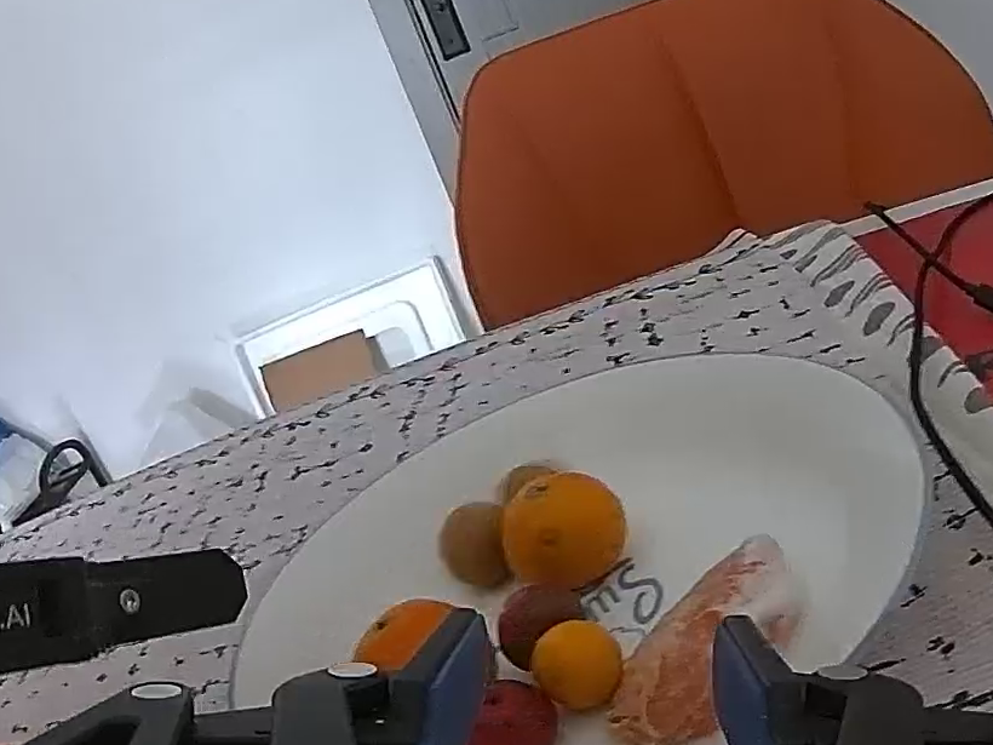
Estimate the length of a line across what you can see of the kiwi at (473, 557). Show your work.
Actual size ~ 2.7 cm
Edge pixels: (467, 504), (477, 587)
Size in the image = sqrt((477 - 467)**2 + (587 - 504)**2) = 84 px
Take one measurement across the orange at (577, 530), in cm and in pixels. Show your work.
Actual size ~ 3.7 cm
Edge pixels: (503, 530), (626, 530)
Size in the image = 626 - 503 = 123 px
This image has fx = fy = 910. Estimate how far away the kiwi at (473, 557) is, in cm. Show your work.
Depth = focal length * actual size / size in the image = 910 * 2.7 / 84 = 29.2 cm
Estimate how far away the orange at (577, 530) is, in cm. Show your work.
Depth = focal length * actual size / size in the image = 910 * 3.7 / 123 = 27.4 cm
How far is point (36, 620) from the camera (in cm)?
12.8
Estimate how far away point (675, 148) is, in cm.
76.2
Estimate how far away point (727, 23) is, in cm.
75.6
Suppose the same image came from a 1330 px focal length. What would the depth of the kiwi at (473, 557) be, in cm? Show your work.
Depth = focal length * actual size / size in the image = 1330 * 2.7 / 84 = 42.8 cm
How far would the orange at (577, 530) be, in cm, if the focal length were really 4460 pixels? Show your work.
Depth = focal length * actual size / size in the image = 4460 * 3.7 / 123 = 134.2 cm
